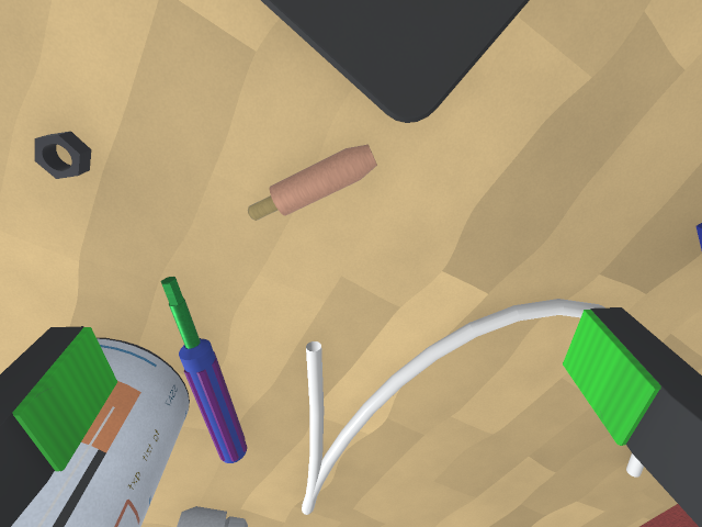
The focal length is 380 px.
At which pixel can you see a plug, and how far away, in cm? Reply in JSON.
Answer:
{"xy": [316, 182], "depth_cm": 12.2}

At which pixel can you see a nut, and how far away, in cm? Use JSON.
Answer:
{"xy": [55, 161], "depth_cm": 12.3}

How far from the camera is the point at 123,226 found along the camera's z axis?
138 mm

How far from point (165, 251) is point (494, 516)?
25.2 cm

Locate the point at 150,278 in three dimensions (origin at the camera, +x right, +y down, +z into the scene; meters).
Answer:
(-0.079, 0.006, 0.149)

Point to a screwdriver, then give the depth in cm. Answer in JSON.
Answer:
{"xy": [206, 380], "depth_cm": 15.8}

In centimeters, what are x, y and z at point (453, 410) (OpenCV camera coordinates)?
(5.2, 7.4, 19.2)

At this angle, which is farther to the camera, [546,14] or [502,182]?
[502,182]

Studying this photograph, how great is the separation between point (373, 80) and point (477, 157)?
4.5cm

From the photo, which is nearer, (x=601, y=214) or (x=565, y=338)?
(x=601, y=214)

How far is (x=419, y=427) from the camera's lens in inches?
7.79

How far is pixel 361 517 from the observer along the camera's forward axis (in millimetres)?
237

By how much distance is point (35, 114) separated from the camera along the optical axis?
0.390ft

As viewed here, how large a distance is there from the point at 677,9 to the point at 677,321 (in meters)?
0.126

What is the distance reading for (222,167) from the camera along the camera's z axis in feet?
0.423

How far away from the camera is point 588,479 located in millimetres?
226

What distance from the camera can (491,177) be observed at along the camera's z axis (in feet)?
0.441

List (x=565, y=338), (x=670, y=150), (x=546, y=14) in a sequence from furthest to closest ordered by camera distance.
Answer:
(x=565, y=338), (x=670, y=150), (x=546, y=14)

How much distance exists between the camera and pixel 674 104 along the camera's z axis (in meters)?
0.125

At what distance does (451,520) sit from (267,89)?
268mm
